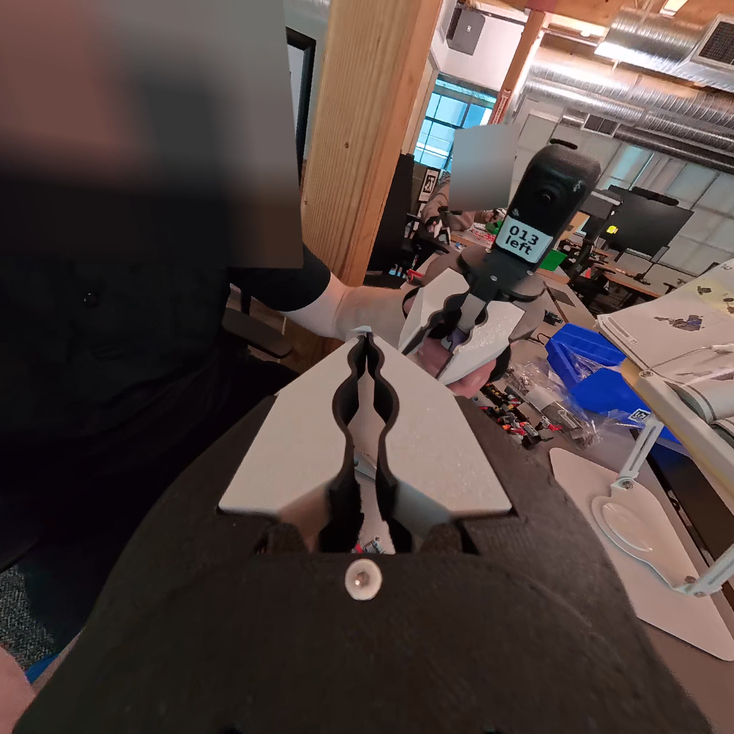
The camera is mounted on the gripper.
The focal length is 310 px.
The 3D distance between pixel (80, 277) and pixel (726, 414) comes to 0.631 m.
From the camera's viewpoint, the farther of pixel (569, 46) and pixel (726, 414) is pixel (569, 46).
Pixel (404, 176) is at a depth of 1.545 m.
Measured from the camera, the closer of pixel (80, 277) and pixel (644, 456) is pixel (80, 277).
Pixel (401, 70) appears at a camera distance of 0.615 m.
The depth of pixel (685, 569) is 0.377 m.
Pixel (569, 46) and pixel (401, 70) sit about 6.390 m from each other.
